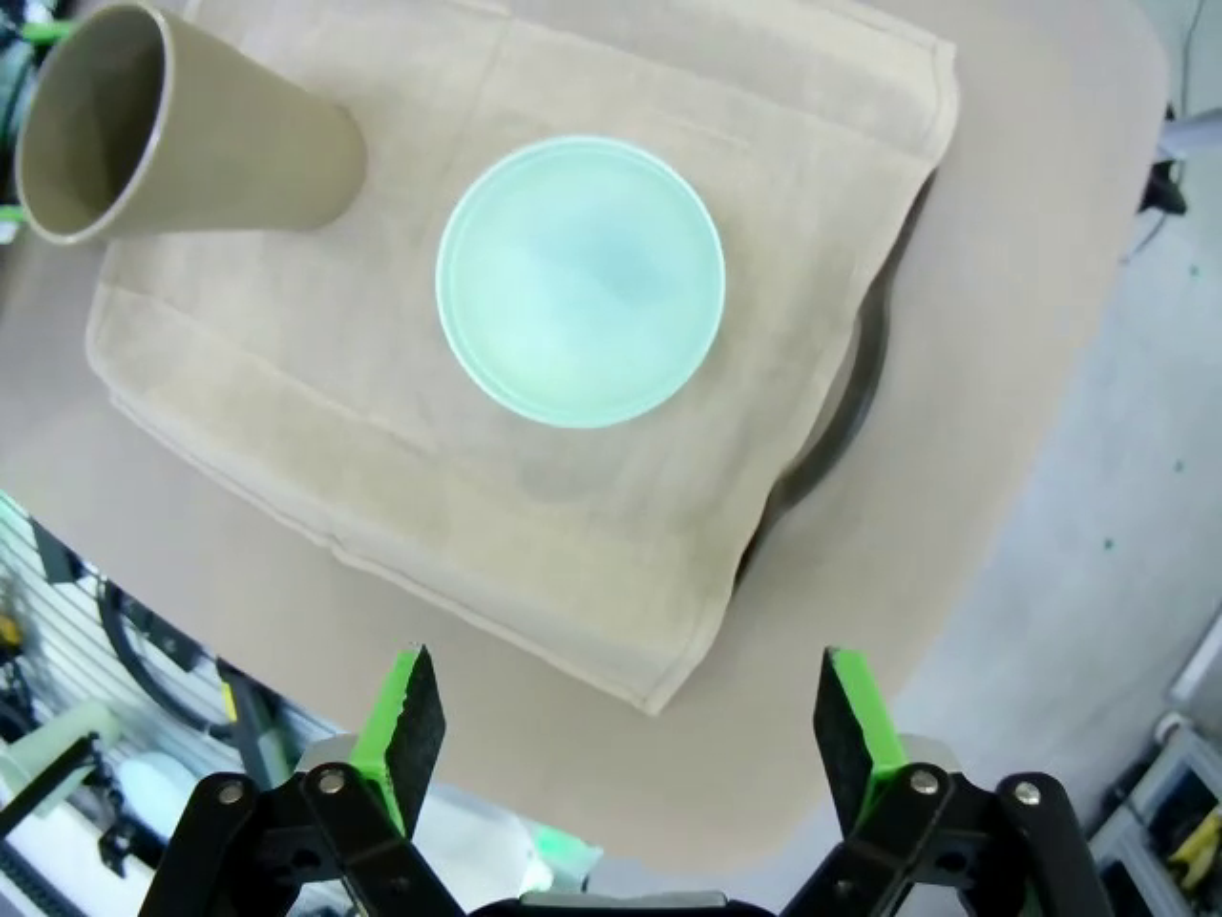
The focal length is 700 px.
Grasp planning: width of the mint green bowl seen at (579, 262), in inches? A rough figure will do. About 5 inches.
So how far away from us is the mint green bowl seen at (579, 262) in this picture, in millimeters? About 266 millimeters.
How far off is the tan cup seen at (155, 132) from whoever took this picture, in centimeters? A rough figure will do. About 16 centimeters.
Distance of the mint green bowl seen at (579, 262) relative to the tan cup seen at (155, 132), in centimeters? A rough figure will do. About 17 centimeters.
